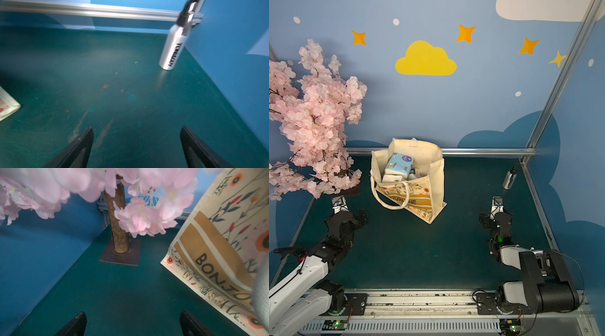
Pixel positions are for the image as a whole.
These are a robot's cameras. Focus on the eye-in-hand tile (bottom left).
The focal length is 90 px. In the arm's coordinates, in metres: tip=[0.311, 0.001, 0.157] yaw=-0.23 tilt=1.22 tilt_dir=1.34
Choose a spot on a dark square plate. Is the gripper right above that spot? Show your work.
Dark square plate: at (120, 258)
Where the gripper would land: (132, 330)
Offset right in the picture ~ -0.041 m
Offset up in the picture ~ 0.190 m
Picture right, in the arm's axes = (cos(yaw), sin(yaw)) = (cos(-0.23), sin(-0.23)) = (0.974, -0.228)
Picture up, in the arm's axes = (-sin(yaw), cos(yaw)) = (0.228, 0.974)
Move = offset right * picture right + offset up * picture up = -0.041 * (0.974, -0.228) + 0.190 * (0.228, 0.974) = (0.003, 0.194) m
Target = tip + move = (0.311, 0.001) + (0.003, 0.194) = (0.314, 0.195) m
Length of the move = sqrt(0.003**2 + 0.194**2) = 0.194 m
Lined up (within 0.02 m)? 0.194 >= 0.02, so no
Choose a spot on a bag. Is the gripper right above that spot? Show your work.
Bag: at (210, 243)
Where the gripper would land: (132, 330)
Offset right in the picture ~ 0.140 m
Offset up in the picture ~ 0.103 m
Picture right, in the arm's axes = (cos(yaw), sin(yaw)) = (cos(-0.23), sin(-0.23)) = (0.974, -0.228)
Picture up, in the arm's axes = (-sin(yaw), cos(yaw)) = (0.228, 0.974)
Move = offset right * picture right + offset up * picture up = 0.140 * (0.974, -0.228) + 0.103 * (0.228, 0.974) = (0.160, 0.068) m
Target = tip + move = (0.311, 0.001) + (0.160, 0.068) = (0.471, 0.069) m
Length of the move = sqrt(0.160**2 + 0.068**2) = 0.174 m
Lined up (within 0.02 m)? 0.174 >= 0.02, so no
